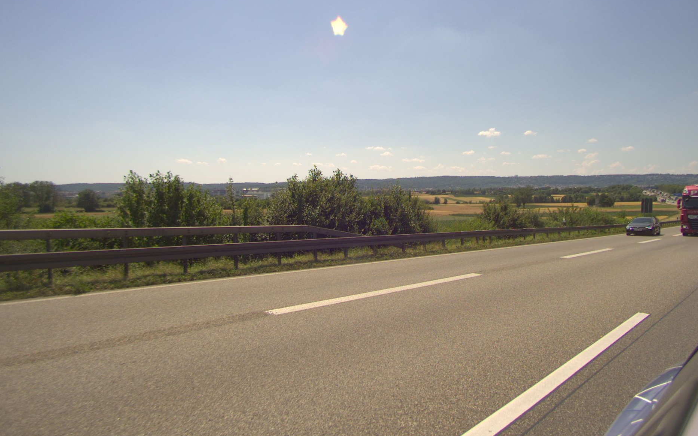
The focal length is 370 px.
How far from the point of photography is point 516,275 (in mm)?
9360

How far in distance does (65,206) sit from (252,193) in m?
6.98

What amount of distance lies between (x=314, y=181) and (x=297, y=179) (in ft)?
2.49

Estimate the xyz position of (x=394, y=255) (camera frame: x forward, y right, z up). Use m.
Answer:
(13.24, 1.60, -1.30)

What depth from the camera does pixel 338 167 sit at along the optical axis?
62.1 feet

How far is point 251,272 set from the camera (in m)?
9.62

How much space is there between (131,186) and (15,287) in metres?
5.77

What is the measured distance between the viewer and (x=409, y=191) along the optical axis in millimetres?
21251

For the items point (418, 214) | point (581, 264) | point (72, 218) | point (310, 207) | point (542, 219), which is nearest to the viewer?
point (72, 218)

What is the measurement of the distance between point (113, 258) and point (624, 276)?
1169cm

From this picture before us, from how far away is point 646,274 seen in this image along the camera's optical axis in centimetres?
937

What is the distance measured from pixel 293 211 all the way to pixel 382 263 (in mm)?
5654

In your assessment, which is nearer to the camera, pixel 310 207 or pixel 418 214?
pixel 310 207

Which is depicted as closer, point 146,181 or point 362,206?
point 146,181

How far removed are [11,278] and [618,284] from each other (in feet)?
41.0

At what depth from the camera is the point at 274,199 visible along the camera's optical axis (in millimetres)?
14343

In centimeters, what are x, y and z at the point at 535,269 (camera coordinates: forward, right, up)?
(1024, 513, -137)

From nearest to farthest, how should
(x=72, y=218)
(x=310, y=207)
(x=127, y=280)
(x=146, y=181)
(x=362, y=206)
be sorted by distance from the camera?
(x=127, y=280) → (x=72, y=218) → (x=146, y=181) → (x=310, y=207) → (x=362, y=206)

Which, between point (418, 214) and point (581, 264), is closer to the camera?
point (581, 264)

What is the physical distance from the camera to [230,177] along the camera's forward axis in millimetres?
14646

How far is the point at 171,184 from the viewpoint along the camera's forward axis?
12.8m

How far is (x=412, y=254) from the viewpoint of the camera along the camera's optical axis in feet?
45.1

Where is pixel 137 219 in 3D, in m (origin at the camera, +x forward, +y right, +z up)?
(12.18, -6.93, -0.04)
